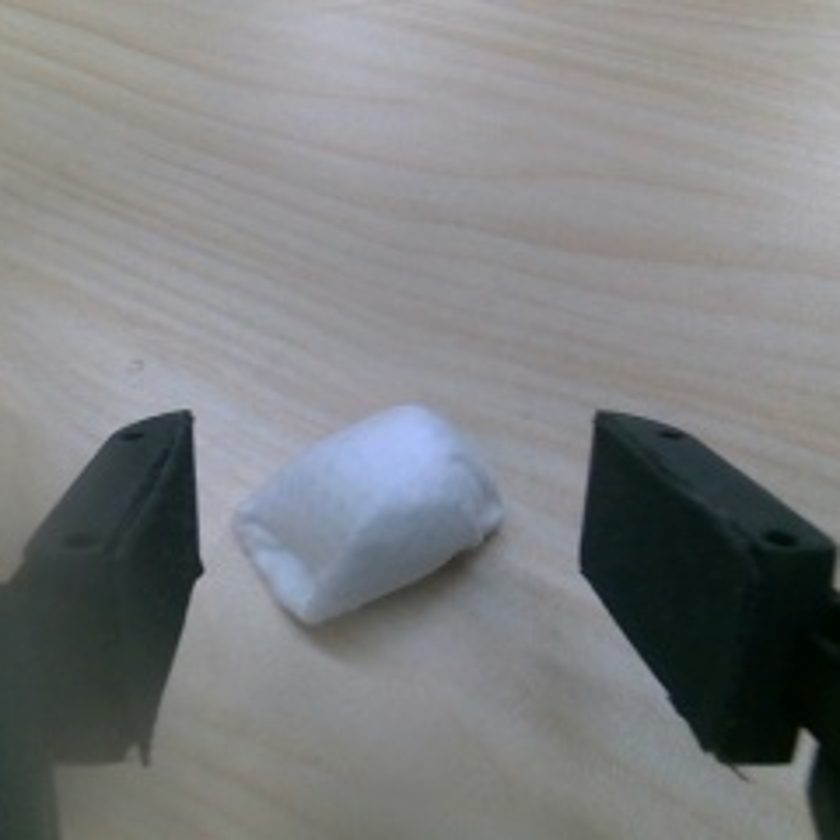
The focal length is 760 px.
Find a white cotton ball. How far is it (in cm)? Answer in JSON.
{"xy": [383, 498], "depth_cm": 13.0}
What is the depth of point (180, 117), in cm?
21.1
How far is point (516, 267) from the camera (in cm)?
17.3
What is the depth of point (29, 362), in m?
0.18
